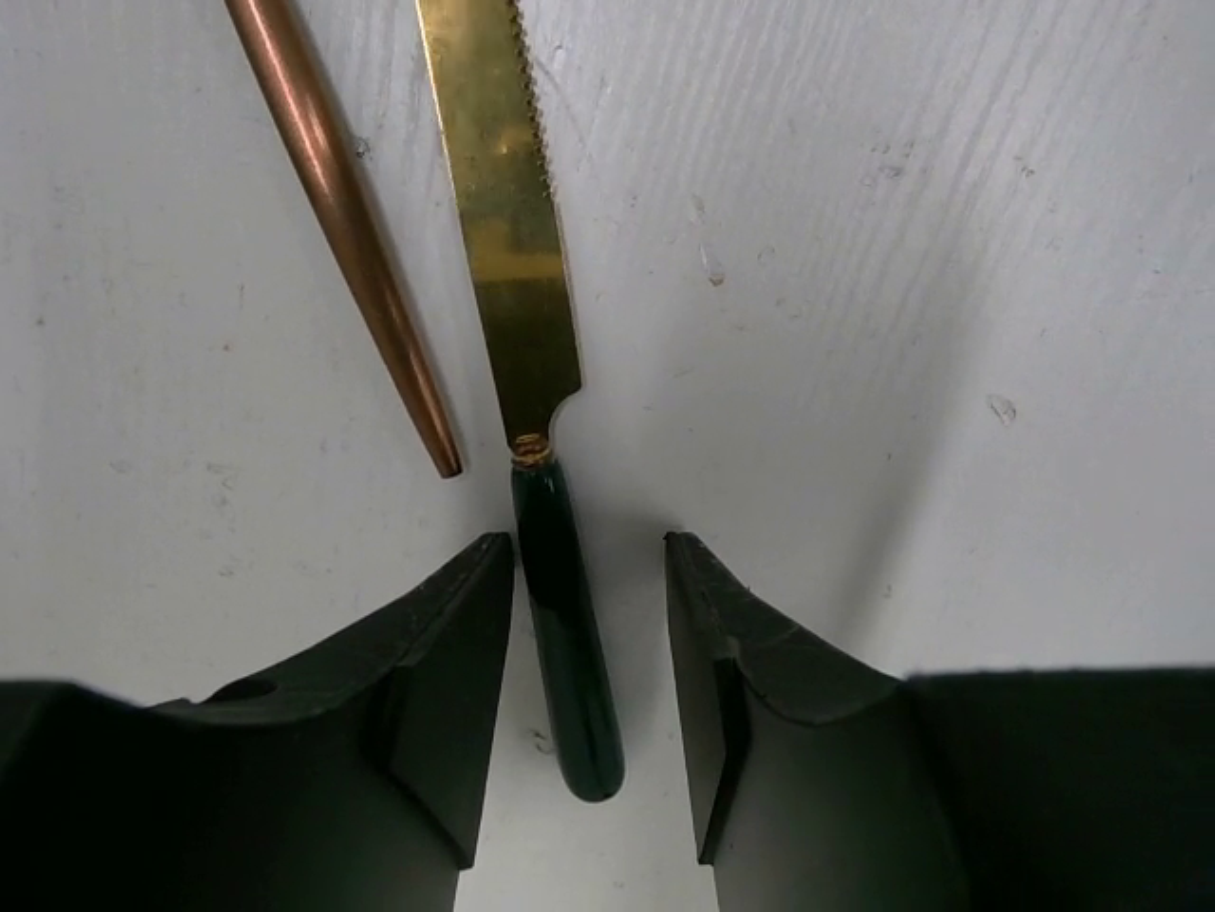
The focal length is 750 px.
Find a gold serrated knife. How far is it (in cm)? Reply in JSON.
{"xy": [475, 37], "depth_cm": 11.4}
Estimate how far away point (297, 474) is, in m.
0.144
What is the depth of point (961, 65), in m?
0.115
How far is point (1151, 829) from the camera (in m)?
0.029
